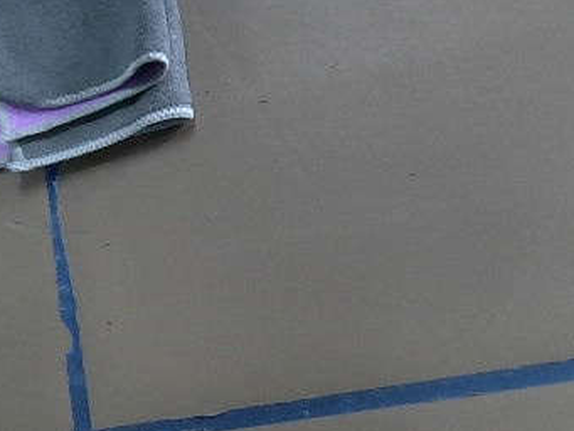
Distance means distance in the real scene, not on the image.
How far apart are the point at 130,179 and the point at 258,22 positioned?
10.5 cm

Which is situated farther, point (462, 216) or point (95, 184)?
point (95, 184)

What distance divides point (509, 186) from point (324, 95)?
10.0 centimetres

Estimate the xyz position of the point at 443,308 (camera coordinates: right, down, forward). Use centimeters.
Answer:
(7.3, 4.4, 37.2)

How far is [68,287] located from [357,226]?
6.01 inches

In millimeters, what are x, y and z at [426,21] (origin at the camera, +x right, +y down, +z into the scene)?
(68, -96, 399)

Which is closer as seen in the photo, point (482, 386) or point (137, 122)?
point (482, 386)

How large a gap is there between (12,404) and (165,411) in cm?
8.3

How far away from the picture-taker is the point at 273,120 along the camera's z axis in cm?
40.0

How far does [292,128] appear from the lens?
15.67 inches

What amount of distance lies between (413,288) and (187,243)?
114 millimetres

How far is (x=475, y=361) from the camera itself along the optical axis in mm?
365

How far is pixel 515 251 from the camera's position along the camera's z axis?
37.3 centimetres

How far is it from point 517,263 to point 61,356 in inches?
9.04

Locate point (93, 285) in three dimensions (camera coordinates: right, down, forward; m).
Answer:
(-0.101, 0.036, 0.397)

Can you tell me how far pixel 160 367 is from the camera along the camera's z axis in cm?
38.4

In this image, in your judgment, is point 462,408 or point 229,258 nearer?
point 462,408

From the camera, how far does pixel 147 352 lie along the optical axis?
0.39 metres

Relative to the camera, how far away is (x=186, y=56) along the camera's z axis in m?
0.41

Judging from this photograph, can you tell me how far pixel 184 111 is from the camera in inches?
15.45

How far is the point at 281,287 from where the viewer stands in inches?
15.10
